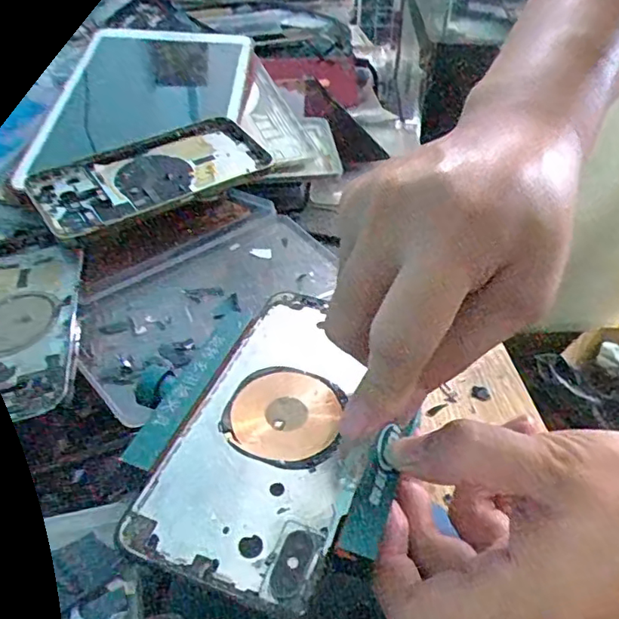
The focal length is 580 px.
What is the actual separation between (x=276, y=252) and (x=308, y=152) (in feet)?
0.443

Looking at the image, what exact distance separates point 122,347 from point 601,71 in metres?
0.282

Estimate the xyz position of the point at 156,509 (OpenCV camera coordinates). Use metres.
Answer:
(-0.057, 0.075, 0.215)

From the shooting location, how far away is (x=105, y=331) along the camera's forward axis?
33.1 cm

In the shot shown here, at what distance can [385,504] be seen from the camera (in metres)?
0.220

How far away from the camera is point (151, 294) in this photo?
35.4 cm

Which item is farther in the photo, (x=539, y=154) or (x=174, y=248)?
(x=174, y=248)

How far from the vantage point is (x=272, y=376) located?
0.868 feet

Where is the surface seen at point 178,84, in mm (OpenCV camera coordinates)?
(-149, -256, 655)

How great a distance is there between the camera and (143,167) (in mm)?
411

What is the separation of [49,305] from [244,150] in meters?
0.183

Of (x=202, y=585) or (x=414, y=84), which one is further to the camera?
(x=414, y=84)

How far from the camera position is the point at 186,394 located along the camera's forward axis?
25.6 cm

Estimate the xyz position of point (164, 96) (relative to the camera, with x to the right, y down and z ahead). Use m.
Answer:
(-0.174, -0.255, 0.688)

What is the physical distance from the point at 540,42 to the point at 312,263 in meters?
0.189

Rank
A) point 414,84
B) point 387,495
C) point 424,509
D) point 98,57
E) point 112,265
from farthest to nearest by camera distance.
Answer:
point 414,84
point 98,57
point 112,265
point 424,509
point 387,495

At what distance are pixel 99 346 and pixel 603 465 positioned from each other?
0.828ft

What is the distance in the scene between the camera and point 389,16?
183.0 centimetres

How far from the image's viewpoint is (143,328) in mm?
337

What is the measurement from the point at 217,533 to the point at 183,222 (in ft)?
0.750

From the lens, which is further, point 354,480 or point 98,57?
point 98,57

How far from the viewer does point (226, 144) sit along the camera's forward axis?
43.7cm

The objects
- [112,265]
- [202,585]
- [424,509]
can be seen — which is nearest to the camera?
[202,585]
